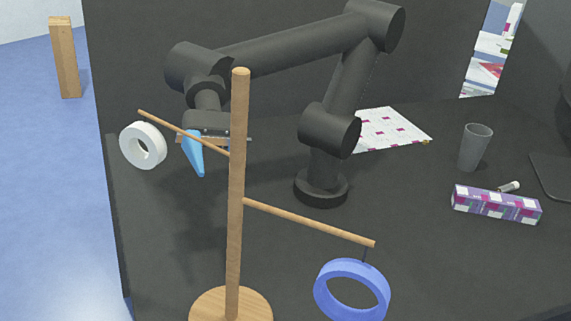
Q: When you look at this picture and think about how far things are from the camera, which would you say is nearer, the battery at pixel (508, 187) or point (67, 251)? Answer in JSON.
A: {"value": "battery at pixel (508, 187)"}
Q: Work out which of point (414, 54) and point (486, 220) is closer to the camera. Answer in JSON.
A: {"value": "point (486, 220)"}
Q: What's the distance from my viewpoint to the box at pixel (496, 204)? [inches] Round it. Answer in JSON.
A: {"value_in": 40}
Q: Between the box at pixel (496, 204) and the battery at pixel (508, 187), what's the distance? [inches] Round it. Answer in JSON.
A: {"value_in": 5}
